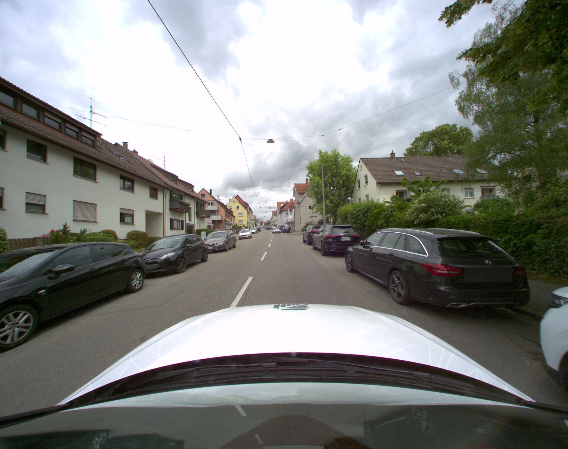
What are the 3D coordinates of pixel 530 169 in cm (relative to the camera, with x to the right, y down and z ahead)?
(1967, -433, 1726)

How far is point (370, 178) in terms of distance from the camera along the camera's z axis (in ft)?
93.9

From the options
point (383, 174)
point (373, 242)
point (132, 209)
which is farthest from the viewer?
point (383, 174)

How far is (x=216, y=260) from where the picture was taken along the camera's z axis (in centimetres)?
1033

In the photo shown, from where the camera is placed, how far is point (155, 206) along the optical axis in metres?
21.7

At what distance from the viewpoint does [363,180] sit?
30.7 m

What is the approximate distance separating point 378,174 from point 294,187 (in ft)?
99.5

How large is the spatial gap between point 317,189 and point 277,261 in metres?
25.7

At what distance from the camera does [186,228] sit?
94.0 ft

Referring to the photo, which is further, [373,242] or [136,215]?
[136,215]

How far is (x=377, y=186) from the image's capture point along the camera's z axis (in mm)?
26833

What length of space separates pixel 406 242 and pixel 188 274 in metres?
6.74

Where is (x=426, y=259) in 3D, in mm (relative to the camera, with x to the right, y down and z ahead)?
(2265, 581, 3486)

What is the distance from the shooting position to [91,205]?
14.3 meters

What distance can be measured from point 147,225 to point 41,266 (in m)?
22.0

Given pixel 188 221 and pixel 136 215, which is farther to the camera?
pixel 188 221

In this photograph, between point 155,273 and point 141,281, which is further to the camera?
point 155,273

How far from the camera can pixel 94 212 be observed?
1456cm

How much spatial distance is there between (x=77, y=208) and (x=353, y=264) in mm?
16839

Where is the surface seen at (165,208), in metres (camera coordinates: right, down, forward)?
(-13.54, -1.62, 23.56)

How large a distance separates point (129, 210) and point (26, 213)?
747cm

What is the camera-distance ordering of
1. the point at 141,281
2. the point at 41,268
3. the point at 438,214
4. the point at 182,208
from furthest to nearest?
the point at 182,208, the point at 438,214, the point at 141,281, the point at 41,268

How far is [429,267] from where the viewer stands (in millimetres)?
3440
